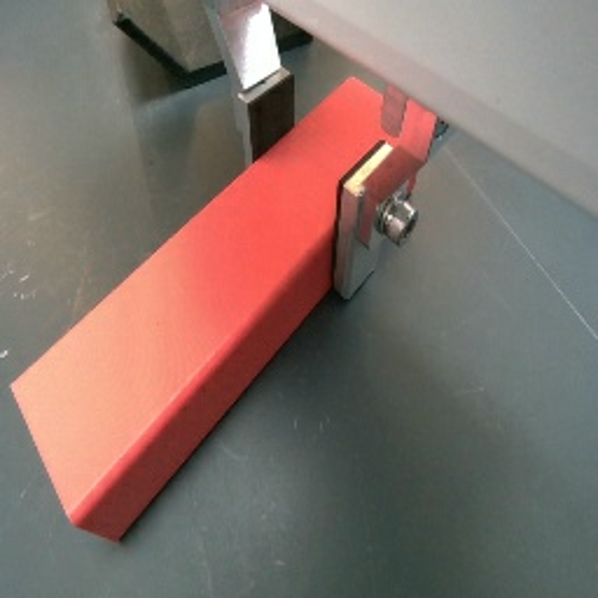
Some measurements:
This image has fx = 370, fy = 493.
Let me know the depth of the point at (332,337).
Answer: 13.3 cm
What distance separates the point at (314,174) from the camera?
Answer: 14.5 cm
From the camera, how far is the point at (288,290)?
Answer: 12.8 cm
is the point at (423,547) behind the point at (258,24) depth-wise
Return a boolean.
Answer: false
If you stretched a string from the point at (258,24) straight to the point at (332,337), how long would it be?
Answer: 9.0 cm
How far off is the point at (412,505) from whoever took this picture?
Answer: 10.7 cm
